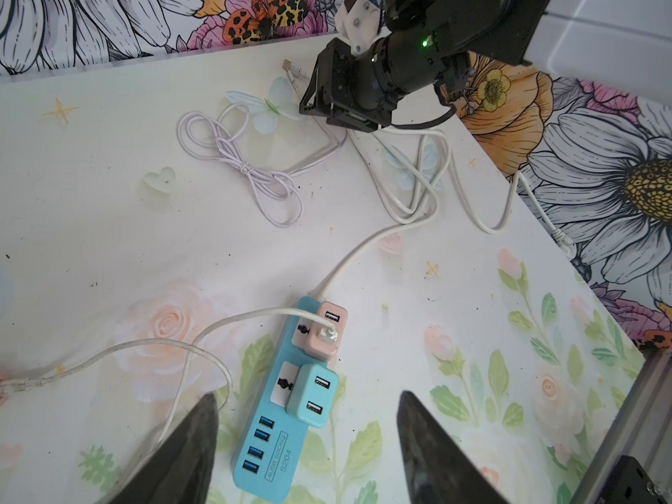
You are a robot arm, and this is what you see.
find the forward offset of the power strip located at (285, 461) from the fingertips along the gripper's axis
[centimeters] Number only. 8.0
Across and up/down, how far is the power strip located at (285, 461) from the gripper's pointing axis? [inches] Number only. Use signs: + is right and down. [-0.9, 6.9]
